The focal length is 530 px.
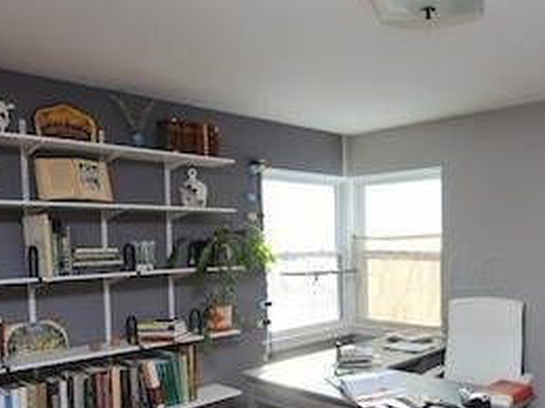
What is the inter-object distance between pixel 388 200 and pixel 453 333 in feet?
4.93

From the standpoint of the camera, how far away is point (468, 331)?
3.13 meters

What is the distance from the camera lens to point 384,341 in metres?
3.78

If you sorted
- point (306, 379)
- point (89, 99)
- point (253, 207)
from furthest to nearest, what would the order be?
point (253, 207), point (89, 99), point (306, 379)

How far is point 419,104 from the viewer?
3.48m

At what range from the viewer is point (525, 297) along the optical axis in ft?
10.9

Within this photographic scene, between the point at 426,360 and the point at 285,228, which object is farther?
the point at 285,228

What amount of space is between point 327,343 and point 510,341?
1.75 metres

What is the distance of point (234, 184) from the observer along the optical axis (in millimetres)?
3924

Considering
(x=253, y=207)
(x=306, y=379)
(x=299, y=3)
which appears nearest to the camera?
(x=299, y=3)

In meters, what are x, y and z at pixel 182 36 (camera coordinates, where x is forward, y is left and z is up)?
(2.54, 0.35, 0.70)

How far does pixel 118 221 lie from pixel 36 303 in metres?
0.63

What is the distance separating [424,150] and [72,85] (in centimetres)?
234

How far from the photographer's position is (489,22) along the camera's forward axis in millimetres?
2171

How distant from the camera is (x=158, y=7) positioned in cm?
225

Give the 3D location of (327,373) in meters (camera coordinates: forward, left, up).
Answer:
(2.86, -0.32, -0.94)

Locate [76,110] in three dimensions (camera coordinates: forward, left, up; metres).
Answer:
(3.19, 0.99, 0.47)

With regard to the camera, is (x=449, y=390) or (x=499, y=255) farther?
(x=499, y=255)

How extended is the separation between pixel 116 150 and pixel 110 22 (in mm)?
833

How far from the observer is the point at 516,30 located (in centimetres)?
223

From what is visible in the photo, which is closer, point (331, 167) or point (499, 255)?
point (499, 255)

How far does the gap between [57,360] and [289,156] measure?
7.06 ft

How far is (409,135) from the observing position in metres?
4.13
